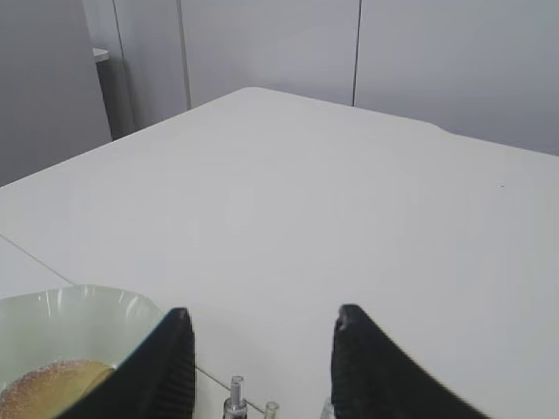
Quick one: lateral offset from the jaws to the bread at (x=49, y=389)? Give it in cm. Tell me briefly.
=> Maybe 13.3 cm left.
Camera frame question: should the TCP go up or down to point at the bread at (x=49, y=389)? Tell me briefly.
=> Looks like down.
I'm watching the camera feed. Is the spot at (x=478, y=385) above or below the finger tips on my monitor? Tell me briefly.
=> The spot at (x=478, y=385) appears below the finger tips in the image.
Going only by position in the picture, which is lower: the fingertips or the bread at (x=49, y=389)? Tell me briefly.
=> The bread at (x=49, y=389) is lower in the picture.
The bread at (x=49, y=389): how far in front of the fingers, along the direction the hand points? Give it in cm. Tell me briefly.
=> Roughly 14.8 cm.
